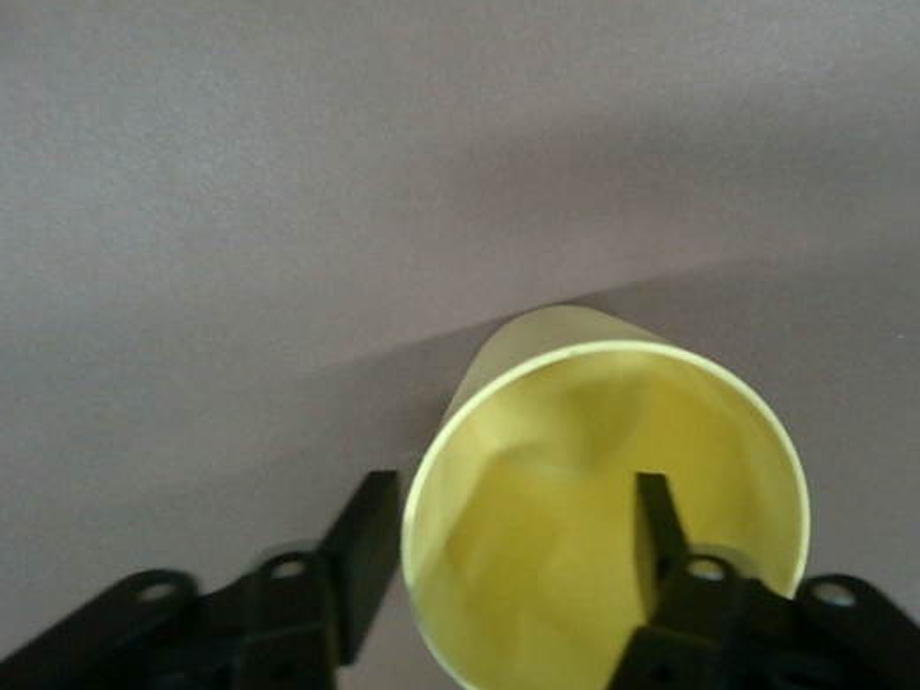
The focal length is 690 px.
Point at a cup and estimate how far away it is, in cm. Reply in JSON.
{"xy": [574, 400], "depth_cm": 19.9}
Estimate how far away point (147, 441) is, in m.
0.19
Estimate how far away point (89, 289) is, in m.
0.18
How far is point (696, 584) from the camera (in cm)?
11.1
